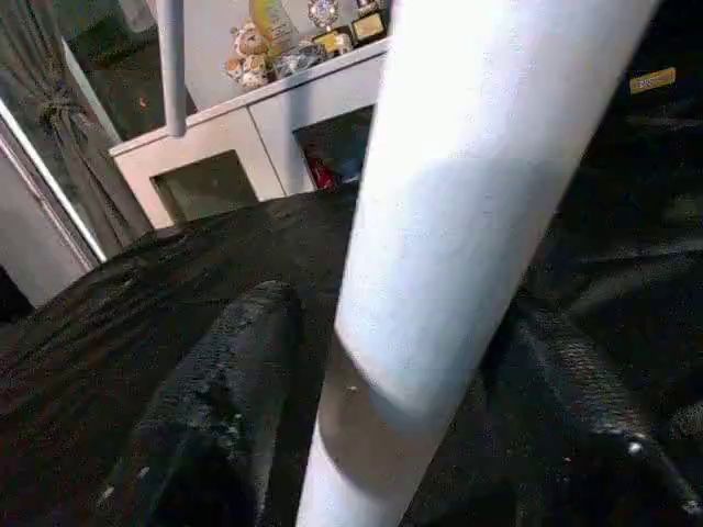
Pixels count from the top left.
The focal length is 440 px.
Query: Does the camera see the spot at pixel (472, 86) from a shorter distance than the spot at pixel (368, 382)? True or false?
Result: True.
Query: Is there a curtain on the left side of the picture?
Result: Yes, there is.
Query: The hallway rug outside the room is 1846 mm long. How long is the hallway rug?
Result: 1846 mm
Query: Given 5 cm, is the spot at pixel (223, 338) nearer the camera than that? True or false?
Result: False.
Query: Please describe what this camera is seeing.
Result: A thick white tube crosses the view at a slant in front of a dark, fabric-like surface, with dark textured gripper fingers on either side. Behind it is a pale cabinet with plush toys and award-like items on top, and a dark curtain hangs to the left.
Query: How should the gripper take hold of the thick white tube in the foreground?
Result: Close the jaws evenly around its sides and grip gently so it isn't crushed or allowed to slip.
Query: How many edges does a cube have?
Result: 12 edges
